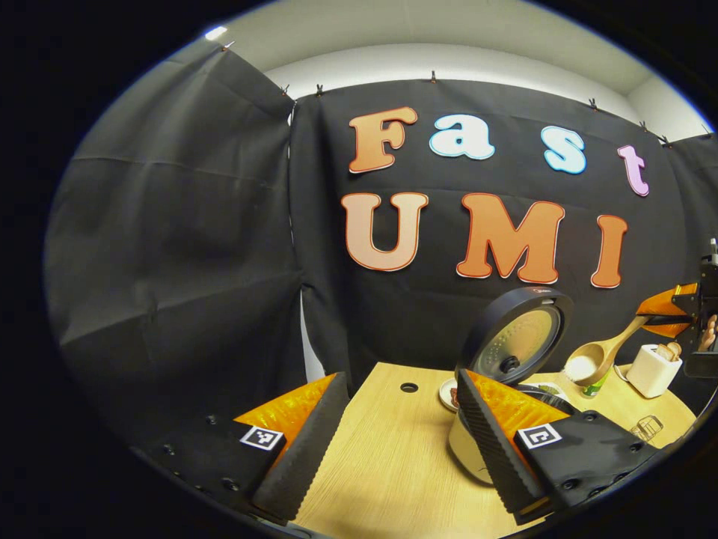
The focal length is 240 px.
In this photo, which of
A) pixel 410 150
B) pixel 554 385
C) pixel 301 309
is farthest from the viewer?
pixel 301 309

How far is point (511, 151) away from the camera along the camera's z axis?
2.028 feet

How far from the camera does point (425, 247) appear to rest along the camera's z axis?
79.1 centimetres

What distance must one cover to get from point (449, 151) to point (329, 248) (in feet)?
2.125

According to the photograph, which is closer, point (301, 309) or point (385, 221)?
point (385, 221)

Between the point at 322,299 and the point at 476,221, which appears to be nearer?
the point at 476,221

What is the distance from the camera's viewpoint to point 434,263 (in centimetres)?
78.5

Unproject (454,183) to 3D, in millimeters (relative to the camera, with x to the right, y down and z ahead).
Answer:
(315, -339, 718)

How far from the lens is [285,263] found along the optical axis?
0.952m

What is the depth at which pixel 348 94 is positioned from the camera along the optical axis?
82.1 centimetres

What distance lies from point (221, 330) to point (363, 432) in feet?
1.671

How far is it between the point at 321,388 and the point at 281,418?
0.125ft

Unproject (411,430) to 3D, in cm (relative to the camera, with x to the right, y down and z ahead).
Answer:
(11.2, 45.7, 46.0)

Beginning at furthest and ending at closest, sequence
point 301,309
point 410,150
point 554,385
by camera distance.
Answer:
point 301,309 > point 410,150 > point 554,385

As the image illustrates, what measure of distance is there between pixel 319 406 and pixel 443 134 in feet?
3.066

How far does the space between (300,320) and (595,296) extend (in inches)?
48.84

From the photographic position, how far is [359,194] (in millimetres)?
872

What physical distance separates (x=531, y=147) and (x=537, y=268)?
511mm

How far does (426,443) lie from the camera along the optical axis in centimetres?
40.0

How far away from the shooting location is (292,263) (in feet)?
3.287

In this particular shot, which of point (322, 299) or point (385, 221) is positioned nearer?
point (385, 221)

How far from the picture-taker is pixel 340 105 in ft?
2.766

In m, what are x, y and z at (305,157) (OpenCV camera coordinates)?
(-0.255, -0.555, 0.936)
